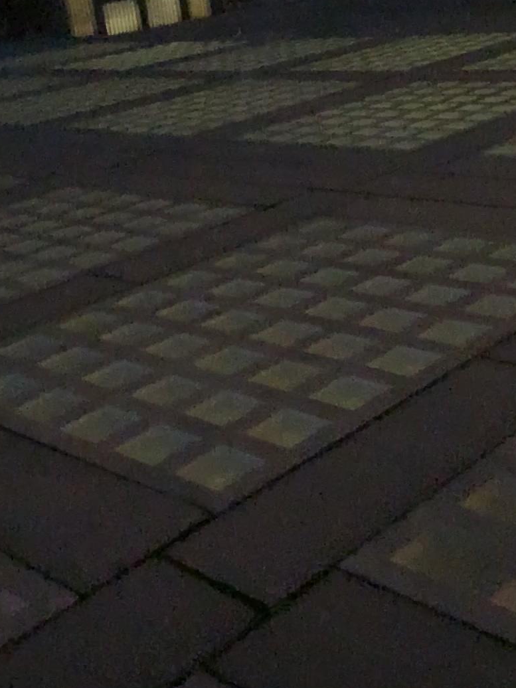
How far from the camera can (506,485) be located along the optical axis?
8.48ft

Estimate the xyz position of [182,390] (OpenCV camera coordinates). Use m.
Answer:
(-0.24, 0.15, 3.42)

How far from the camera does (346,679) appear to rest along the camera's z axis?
6.59 feet

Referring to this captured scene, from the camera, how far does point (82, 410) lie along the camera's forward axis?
3375mm

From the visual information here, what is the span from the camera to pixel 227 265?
4.55 metres

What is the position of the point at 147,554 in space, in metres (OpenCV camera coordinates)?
(-0.26, 0.49, 2.52)

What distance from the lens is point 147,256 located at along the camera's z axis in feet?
15.9

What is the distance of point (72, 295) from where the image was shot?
14.7 feet

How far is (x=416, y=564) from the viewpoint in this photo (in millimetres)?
2330

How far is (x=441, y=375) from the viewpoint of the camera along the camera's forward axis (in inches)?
127

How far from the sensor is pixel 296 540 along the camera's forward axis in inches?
98.2

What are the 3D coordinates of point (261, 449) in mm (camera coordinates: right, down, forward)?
(12, 295, 2954)
